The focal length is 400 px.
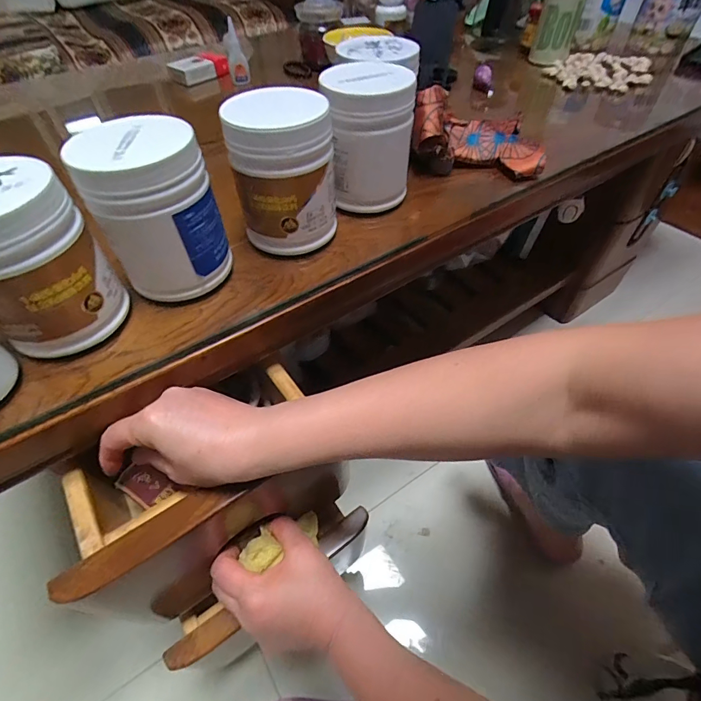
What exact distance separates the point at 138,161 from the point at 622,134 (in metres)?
1.043

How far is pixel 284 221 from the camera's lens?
345 millimetres

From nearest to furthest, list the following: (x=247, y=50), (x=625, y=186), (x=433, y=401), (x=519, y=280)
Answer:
(x=433, y=401)
(x=625, y=186)
(x=519, y=280)
(x=247, y=50)

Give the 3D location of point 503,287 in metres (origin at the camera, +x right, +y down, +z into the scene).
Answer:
(0.332, -0.136, 0.861)

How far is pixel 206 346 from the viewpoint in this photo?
1.032 feet

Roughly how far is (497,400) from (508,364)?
2.4 cm

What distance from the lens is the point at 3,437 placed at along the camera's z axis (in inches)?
10.44

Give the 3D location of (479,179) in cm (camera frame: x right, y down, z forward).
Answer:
(15.5, -20.5, 47.5)

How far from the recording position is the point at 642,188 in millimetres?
731

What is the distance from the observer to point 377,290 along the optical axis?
1.327 feet

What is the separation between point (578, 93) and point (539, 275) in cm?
34.4

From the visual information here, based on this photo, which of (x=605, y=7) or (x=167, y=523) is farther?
(x=605, y=7)

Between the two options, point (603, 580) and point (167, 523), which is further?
point (603, 580)

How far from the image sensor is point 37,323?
273mm

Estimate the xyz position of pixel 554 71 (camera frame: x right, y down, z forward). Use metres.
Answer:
(0.332, -0.455, 0.648)

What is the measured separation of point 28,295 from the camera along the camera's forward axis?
256mm

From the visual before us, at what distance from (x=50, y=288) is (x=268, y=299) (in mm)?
151

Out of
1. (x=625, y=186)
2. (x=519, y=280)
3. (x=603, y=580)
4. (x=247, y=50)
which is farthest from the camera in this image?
(x=247, y=50)

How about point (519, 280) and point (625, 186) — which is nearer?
point (625, 186)

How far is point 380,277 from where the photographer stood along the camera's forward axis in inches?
15.41

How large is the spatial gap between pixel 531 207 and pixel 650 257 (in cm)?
90.8

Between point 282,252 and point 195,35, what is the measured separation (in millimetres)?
1273

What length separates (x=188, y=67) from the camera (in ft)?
2.115
